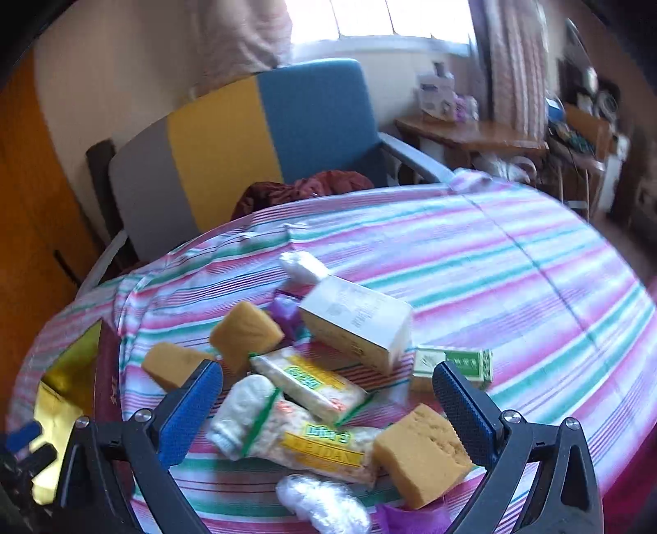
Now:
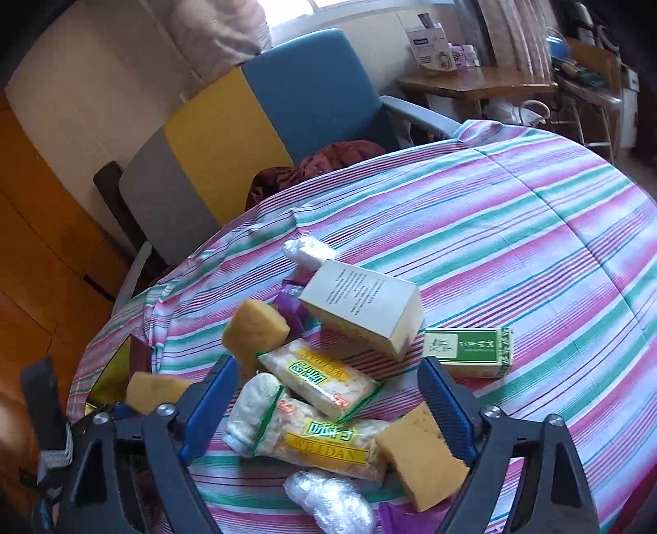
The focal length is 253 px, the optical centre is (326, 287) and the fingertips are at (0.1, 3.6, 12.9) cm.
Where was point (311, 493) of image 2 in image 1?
[307, 496]
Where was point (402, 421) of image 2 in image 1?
[396, 426]
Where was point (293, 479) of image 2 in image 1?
[287, 481]
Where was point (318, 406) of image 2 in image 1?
[313, 410]
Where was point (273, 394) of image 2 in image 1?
[269, 395]
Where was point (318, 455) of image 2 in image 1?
[316, 457]
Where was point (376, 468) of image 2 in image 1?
[369, 472]
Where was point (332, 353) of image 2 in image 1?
[323, 363]
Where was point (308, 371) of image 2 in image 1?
[302, 376]
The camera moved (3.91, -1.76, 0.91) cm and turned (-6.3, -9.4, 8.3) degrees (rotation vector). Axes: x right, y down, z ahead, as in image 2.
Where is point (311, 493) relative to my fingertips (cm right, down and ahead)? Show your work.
In image 1: (307, 496)
Lens distortion: too large to triangulate
Estimated depth ~ 13.1 cm
Right of the camera ~ -1.1 cm
Down from the camera ~ 14.3 cm
Offset = (right, down, depth) - fingertips = (-1.1, 14.3, 13.1) - (0.1, 3.6, 12.9) = (-1.2, 10.7, 0.2) cm
Would the fingertips close on that exact spot? no
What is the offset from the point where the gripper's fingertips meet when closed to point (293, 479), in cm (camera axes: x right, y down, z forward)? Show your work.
In image 1: (287, 481)
Lens distortion: too large to triangulate
Estimated depth ~ 14.4 cm
Right of the camera ~ -2.4 cm
Down from the camera ~ 14.0 cm
Offset = (right, down, depth) - fingertips = (-2.4, 14.0, 14.4) - (0.1, 3.6, 12.9) = (-2.5, 10.4, 1.5) cm
Would the fingertips close on that exact spot? no
